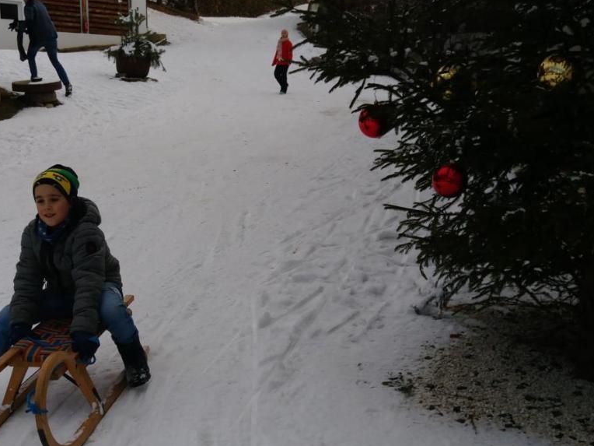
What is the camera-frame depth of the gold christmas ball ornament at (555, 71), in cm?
342.4
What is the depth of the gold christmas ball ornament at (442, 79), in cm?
361.2
